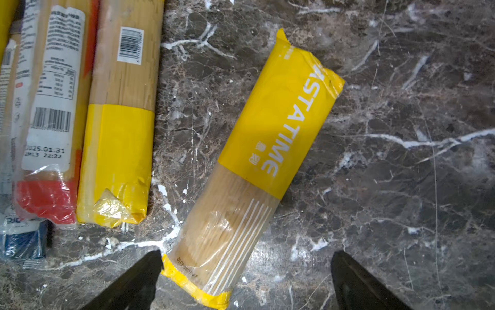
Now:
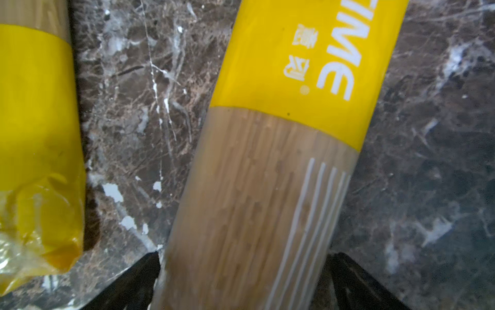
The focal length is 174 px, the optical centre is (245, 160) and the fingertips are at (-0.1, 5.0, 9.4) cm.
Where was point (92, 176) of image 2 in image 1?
[153, 179]
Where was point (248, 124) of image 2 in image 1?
[230, 177]
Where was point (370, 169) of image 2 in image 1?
[292, 206]
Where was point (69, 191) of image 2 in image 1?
[144, 186]
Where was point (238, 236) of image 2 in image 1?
[217, 224]
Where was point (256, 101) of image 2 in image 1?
[235, 169]
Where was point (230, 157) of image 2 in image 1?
[220, 189]
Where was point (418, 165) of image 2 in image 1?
[317, 210]
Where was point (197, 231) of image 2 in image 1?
[200, 218]
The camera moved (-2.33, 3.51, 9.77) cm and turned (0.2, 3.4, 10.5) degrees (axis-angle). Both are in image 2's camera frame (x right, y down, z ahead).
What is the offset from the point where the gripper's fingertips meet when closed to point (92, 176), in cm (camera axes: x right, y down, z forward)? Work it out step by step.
In image 1: (153, 179)
Lens distortion: small
Corrected for the turn = (153, 179) rotated by (-0.2, -3.4, -10.5) degrees = (145, 198)
Parallax in x = 145 - 92 = 53 px
Pixels from centre = 145 - 245 = -100 px
Depth = (focal length × move right - pixels from centre × move ahead) / parallax = (174 × (-2.33) - (-100) × 9.77) / 53 = (-405.42 - (-977)) / 53 = 571.58 / 53 = 10.8 cm
Right of the camera = (x - centre x) × depth / focal length = (92 - 245) × 10.8 / 174 = -9.5 cm
Down from the camera = (y - centre y) × depth / focal length = (176 - 160) × 10.8 / 174 = 1.0 cm
Offset = (right, down, depth) - fingertips = (-9.5, 1.0, 10.8) - (-0.1, 5.0, 9.4) = (-9.4, -4.0, 1.4) cm
If I closed now, would that point be between the fingertips? no
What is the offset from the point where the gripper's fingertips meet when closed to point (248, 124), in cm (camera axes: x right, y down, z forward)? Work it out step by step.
In image 1: (230, 177)
Lens distortion: small
Corrected for the turn = (230, 177) rotated by (-0.2, -3.4, -10.5) degrees = (223, 181)
Parallax in y = 181 - 124 = 57 px
Pixels from centre = 181 - 160 = 21 px
Depth = (focal length × move down - pixels from centre × move ahead) / parallax = (174 × 3.51 - 21 × 9.77) / 57 = (610.74 - 205.17) / 57 = 405.57 / 57 = 7.1 cm
Right of the camera = (x - centre x) × depth / focal length = (248 - 245) × 7.1 / 174 = 0.1 cm
Down from the camera = (y - centre y) × depth / focal length = (124 - 160) × 7.1 / 174 = -1.5 cm
Offset = (right, down, depth) - fingertips = (0.1, -1.5, 7.1) - (-0.1, 5.0, 9.4) = (0.2, -6.5, -2.3) cm
If I closed now, would that point be between the fingertips? no
